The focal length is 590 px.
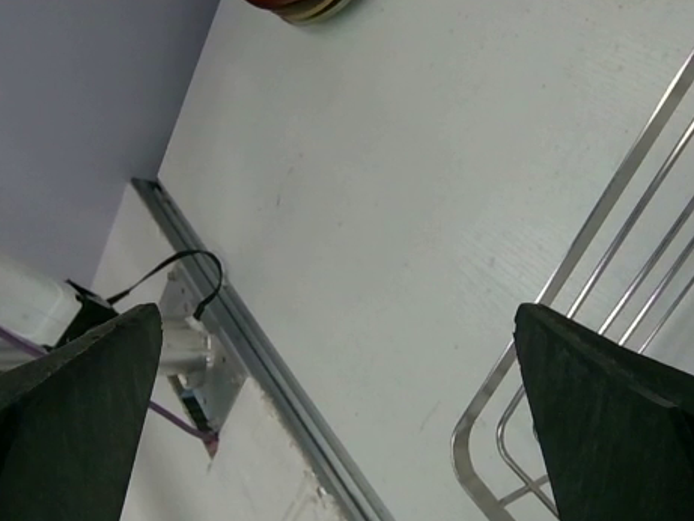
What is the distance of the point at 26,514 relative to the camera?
8.7cm

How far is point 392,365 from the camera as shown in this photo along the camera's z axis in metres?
0.470

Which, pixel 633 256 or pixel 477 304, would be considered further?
pixel 477 304

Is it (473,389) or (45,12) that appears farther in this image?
(45,12)

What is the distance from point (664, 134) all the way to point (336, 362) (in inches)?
12.18

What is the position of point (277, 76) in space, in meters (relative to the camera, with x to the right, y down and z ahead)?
(-0.072, -0.191, 0.603)

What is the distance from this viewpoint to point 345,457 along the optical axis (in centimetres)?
50.4

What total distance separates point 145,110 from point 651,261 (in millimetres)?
665

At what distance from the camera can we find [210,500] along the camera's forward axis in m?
0.645

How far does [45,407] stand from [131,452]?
0.139 ft

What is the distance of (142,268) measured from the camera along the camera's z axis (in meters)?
0.787

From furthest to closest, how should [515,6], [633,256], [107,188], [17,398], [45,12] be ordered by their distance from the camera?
1. [107,188]
2. [45,12]
3. [515,6]
4. [633,256]
5. [17,398]

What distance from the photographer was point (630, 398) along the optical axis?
0.092 meters

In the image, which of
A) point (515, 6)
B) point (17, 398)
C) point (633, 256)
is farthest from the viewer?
point (515, 6)

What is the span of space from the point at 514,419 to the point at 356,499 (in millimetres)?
169

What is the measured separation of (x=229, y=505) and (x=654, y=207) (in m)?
0.495

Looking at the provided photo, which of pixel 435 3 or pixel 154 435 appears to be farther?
pixel 154 435

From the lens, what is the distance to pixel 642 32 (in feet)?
1.112

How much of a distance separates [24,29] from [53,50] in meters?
0.038

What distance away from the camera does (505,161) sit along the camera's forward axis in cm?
40.3

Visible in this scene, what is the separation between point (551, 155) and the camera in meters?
0.378

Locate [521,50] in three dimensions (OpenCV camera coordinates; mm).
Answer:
(119, -143, 396)

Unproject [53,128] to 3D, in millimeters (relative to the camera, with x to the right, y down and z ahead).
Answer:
(-372, -167, 735)
